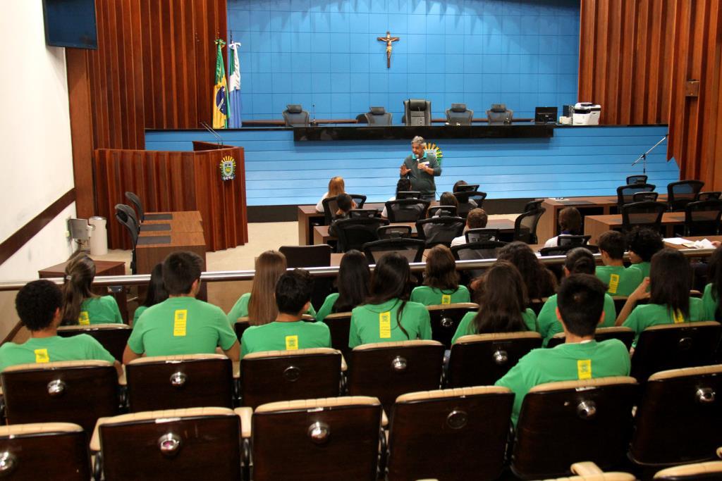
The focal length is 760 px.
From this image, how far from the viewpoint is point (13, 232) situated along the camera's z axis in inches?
258

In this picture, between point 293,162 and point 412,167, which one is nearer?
point 412,167

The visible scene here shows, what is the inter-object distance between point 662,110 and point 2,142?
39.3 ft

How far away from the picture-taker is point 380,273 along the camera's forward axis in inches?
142

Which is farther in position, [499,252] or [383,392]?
[499,252]

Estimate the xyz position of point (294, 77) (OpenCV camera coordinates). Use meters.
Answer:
(-1.44, -3.53, 16.39)

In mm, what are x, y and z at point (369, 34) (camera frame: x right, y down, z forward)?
(192, -4485, 16562)

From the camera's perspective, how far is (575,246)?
17.9 feet

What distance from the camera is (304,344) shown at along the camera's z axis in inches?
127

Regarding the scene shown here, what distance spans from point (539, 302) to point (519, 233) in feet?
11.1

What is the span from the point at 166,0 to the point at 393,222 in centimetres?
687

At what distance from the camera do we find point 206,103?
42.9 feet

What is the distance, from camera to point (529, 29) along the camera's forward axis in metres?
17.2

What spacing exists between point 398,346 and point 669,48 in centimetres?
1304

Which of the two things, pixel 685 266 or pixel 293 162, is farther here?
pixel 293 162

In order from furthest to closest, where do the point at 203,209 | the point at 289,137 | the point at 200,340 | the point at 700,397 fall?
the point at 289,137, the point at 203,209, the point at 200,340, the point at 700,397

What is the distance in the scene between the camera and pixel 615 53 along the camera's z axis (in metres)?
15.0

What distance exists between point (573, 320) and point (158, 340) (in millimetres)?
1752

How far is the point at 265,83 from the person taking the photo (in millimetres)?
16266

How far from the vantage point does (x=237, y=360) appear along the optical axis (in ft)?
11.6

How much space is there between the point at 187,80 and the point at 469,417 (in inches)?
449

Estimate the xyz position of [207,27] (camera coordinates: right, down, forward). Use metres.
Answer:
(-2.61, -3.64, 12.95)

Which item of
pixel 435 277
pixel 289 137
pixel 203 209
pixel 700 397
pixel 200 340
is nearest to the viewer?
pixel 700 397
